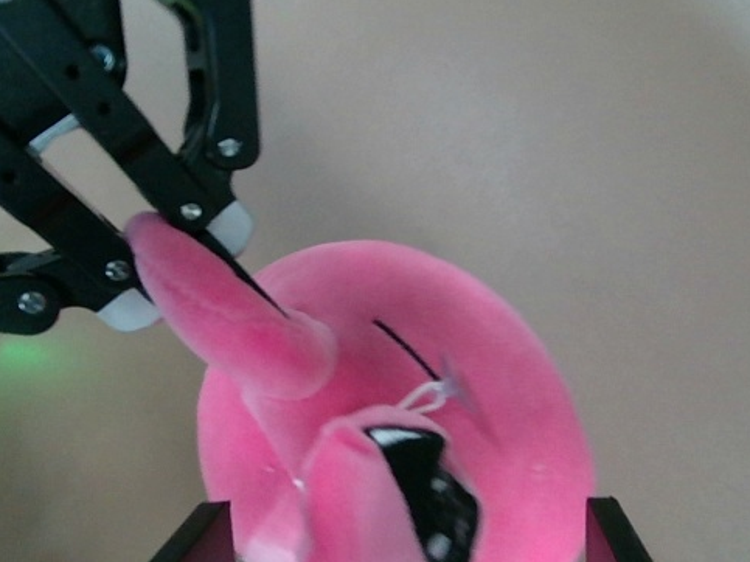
On the image's horizontal axis, does the pink toy fall left or right of the ear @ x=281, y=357?
Right.

If the robot picked up the ear and carried it over to the pink toy, would it move up or down in the image?
Down.

